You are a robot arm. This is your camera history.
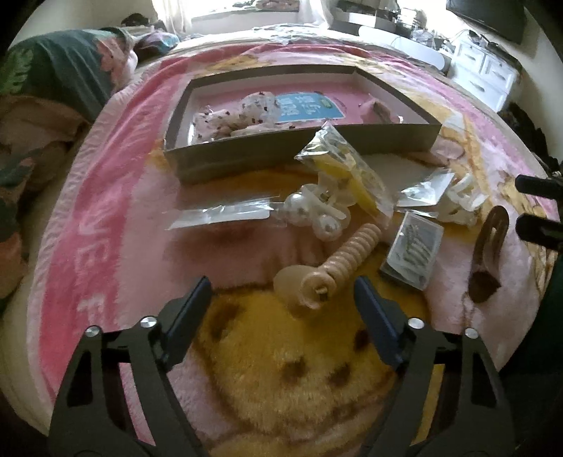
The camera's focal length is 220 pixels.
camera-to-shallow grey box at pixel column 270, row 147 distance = 171 mm
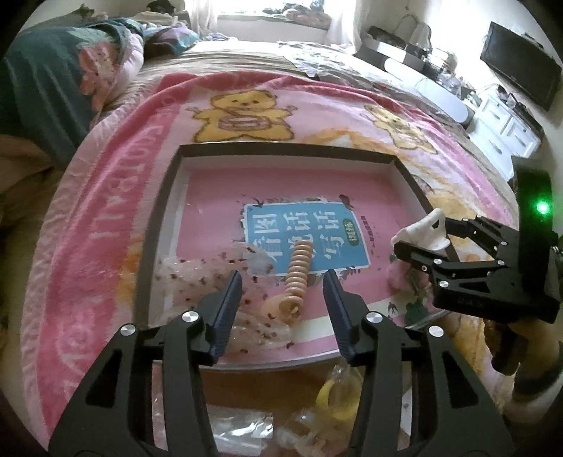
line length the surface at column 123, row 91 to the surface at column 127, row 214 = 486 mm
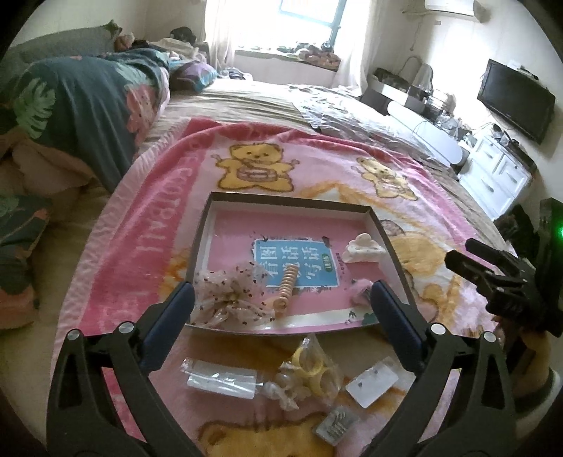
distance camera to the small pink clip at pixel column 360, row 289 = 269 mm
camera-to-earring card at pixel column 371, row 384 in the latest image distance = 188 mm
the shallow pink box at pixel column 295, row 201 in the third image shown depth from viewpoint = 377 mm
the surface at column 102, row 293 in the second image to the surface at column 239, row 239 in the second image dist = 152 mm
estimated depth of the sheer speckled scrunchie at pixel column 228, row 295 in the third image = 238 mm
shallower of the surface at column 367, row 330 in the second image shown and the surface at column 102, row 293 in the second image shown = The surface at column 367, row 330 in the second image shown
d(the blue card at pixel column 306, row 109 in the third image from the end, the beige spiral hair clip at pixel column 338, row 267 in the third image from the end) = 221 mm
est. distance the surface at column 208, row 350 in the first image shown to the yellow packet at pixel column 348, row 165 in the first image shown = 148 mm
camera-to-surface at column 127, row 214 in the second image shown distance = 202 mm
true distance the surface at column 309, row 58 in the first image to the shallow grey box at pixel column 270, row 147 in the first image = 469 mm
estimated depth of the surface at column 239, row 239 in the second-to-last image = 203 mm
